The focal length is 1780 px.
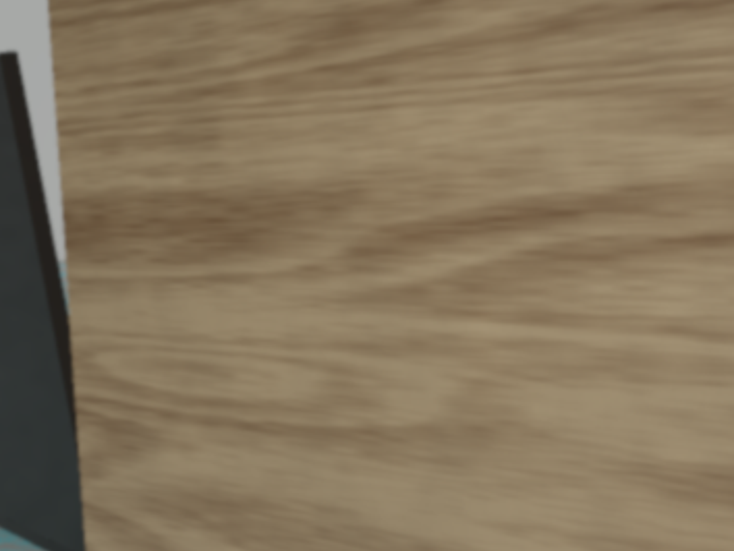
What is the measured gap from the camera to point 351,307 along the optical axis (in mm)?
555

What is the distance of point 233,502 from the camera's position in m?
0.614

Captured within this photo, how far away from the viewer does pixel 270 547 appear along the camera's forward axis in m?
0.598

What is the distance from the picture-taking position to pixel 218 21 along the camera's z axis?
1.966 feet

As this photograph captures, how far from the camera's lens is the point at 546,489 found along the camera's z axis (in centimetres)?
49.2

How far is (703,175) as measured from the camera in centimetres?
44.1

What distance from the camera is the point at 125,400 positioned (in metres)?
0.663

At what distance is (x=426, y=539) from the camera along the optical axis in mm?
534
